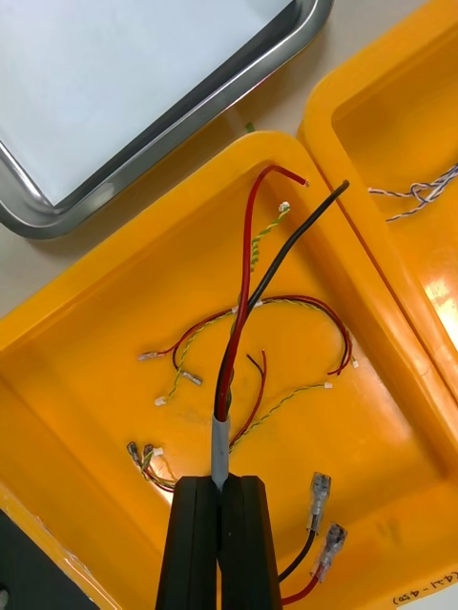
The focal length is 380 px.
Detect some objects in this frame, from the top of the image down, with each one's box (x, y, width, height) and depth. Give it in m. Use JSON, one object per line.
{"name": "metal tray", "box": [0, 0, 333, 239], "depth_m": 0.259}
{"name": "white paper sheet", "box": [0, 0, 290, 204], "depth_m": 0.250}
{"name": "yellow plastic tray", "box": [300, 0, 158, 398], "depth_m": 0.251}
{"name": "yellow plastic tray", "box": [0, 132, 458, 478], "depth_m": 0.312}
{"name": "purple and white wire", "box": [368, 163, 90, 59], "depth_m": 0.255}

